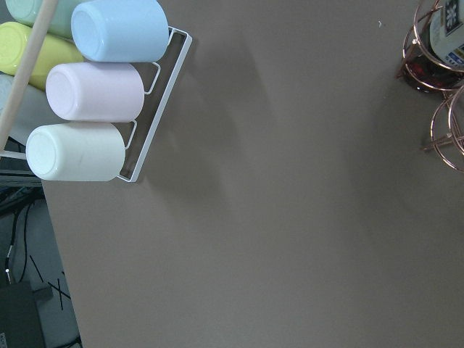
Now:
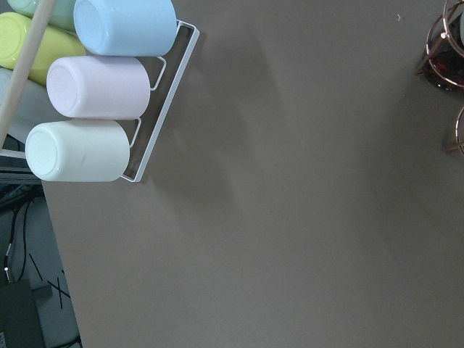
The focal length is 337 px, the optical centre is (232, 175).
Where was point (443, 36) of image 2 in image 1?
[414, 42]
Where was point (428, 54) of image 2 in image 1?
[404, 59]
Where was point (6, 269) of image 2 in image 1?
[7, 270]
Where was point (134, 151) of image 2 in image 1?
[130, 152]
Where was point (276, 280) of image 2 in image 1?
[266, 274]
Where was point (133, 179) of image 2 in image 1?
[129, 179]
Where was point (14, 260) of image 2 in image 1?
[15, 262]
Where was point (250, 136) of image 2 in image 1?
[240, 137]
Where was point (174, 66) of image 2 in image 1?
[168, 71]
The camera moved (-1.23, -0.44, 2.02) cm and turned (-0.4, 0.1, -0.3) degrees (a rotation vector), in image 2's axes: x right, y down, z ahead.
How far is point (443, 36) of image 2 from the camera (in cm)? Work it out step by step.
Match in image 1: (414, 42)
Lens distortion: small
With the camera's turn undone = (414, 42) rotated by (0.4, -0.1, 0.3) degrees = (414, 40)
Shift in x = 414 - 443 = -29 px
Pixels from centre = 414 - 232 = 182 px
Depth = (focal length * move right - pixels from centre * move ahead) / shift = (337 * (-1.23) - 182 * 2.02) / (-29) = (-414.51 - 367.64) / (-29) = -782.15 / (-29) = 27.0 cm
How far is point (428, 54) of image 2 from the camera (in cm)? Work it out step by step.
Match in image 1: (404, 59)
Lens distortion: small
With the camera's turn undone = (404, 59) rotated by (0.4, -0.1, 0.3) degrees = (404, 57)
Shift in x = 404 - 428 = -24 px
Pixels from centre = 404 - 232 = 172 px
Depth = (focal length * move right - pixels from centre * move ahead) / shift = (337 * (-1.23) - 172 * 2.02) / (-24) = (-414.51 - 347.44) / (-24) = -761.95 / (-24) = 31.7 cm
